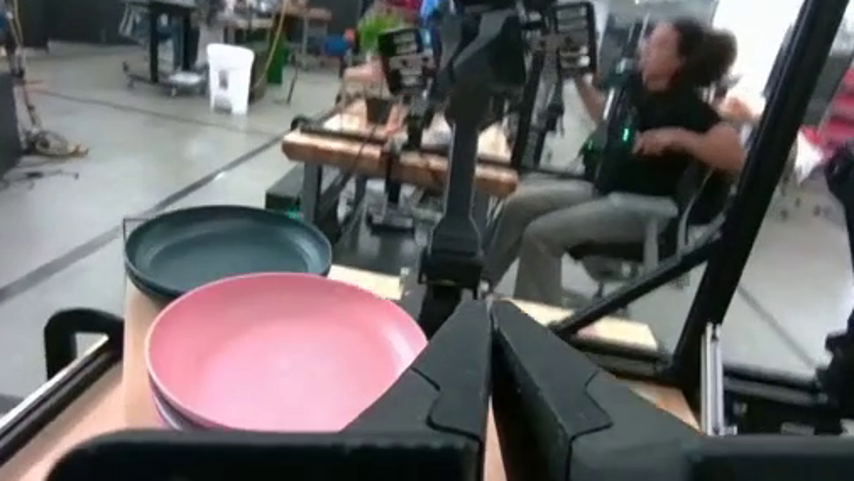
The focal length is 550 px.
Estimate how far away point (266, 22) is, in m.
5.192
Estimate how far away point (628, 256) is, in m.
2.114
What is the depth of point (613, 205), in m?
2.081
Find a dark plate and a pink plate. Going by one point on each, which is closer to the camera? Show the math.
Dark plate: pixel (200, 244), depth ≈ 61.8 cm
Pink plate: pixel (279, 349), depth ≈ 43.7 cm
Compare the depths: 43.7 < 61.8
Closer to the camera: pink plate
